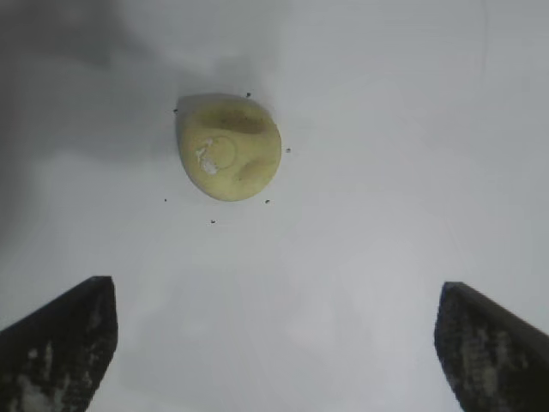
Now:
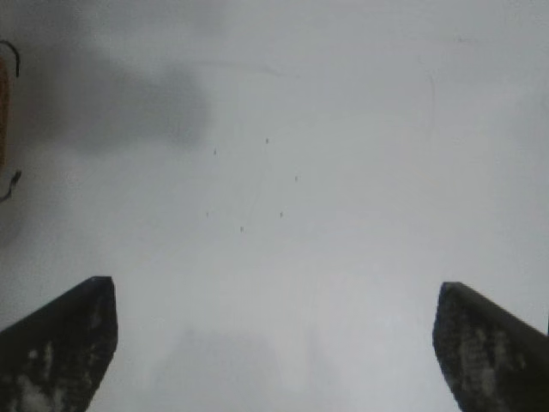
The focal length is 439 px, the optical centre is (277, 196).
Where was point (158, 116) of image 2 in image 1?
[88, 89]
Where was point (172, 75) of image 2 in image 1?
[107, 30]
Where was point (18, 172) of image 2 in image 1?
out of view
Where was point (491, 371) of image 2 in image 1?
on the gripper
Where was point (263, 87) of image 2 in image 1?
[234, 48]
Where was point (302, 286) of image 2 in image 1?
[287, 315]
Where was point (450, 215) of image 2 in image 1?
[486, 224]
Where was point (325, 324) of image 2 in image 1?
[317, 363]
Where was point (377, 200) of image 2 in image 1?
[389, 203]
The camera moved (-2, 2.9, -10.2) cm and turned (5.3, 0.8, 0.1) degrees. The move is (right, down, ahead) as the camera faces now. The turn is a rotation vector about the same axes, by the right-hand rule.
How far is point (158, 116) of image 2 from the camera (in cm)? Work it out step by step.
In image 1: (88, 89)
Lens distortion: small
With the camera's turn undone = (88, 89) rotated by (-5.3, -0.8, -0.1) degrees = (84, 131)
Disparity in x = 84 - 158 = -74 px
Pixels from centre = 84 - 277 = -193 px
Depth = (focal length · move right - pixels from centre · move ahead) / disparity = (439 · (-2) - (-193) · (-10.2)) / (-74) = (-878 - 1968.6) / (-74) = -2846.6 / (-74) = 38.5 cm
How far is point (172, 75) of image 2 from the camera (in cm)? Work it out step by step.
In image 1: (107, 30)
Lens distortion: small
With the camera's turn undone = (107, 30) rotated by (-5.3, -0.8, -0.1) degrees = (105, 75)
Disparity in x = 105 - 172 = -67 px
Pixels from centre = 105 - 277 = -172 px
Depth = (focal length · move right - pixels from centre · move ahead) / disparity = (439 · (-2) - (-172) · (-10.2)) / (-67) = (-878 - 1754.4) / (-67) = -2632.4 / (-67) = 39.3 cm
